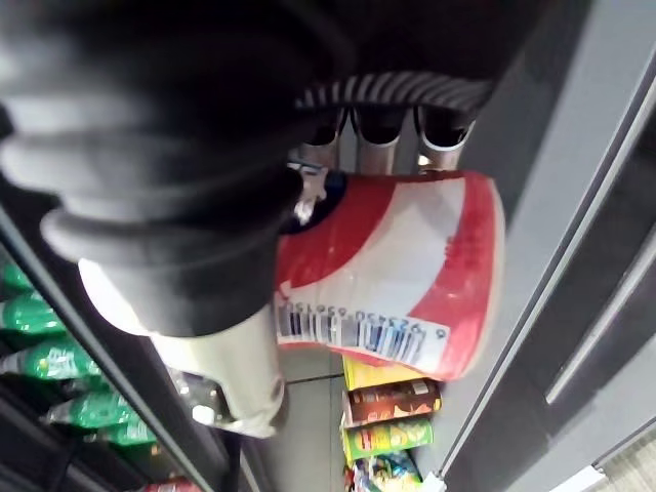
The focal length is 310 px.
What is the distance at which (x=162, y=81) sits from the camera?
40 millimetres

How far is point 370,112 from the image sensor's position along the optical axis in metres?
0.118

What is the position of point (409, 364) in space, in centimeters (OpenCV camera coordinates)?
(2.6, 3.0, 8.8)

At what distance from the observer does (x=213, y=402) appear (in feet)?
0.246

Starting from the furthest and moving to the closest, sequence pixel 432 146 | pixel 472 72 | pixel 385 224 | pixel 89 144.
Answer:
pixel 432 146 → pixel 385 224 → pixel 472 72 → pixel 89 144

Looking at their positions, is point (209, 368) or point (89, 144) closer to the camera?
point (89, 144)

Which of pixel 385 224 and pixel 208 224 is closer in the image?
pixel 208 224

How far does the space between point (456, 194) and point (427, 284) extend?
28 millimetres

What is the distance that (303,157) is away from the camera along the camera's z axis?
141 millimetres

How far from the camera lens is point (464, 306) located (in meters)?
0.081

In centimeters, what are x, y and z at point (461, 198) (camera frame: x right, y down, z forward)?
(4.0, -1.7, 8.7)

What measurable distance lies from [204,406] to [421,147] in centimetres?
11.8

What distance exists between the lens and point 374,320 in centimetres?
8.6

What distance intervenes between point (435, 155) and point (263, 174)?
3.67 inches

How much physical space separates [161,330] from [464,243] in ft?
0.249

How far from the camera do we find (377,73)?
0.063 metres

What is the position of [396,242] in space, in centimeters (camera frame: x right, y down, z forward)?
(2.2, -0.4, 8.7)

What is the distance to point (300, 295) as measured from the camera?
0.296ft

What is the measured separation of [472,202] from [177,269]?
0.076 metres

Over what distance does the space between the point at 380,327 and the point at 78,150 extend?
75 mm

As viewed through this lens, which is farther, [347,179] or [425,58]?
[347,179]

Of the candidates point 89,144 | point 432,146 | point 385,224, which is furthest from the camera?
point 432,146

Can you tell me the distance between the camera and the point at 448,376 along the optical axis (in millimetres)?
88
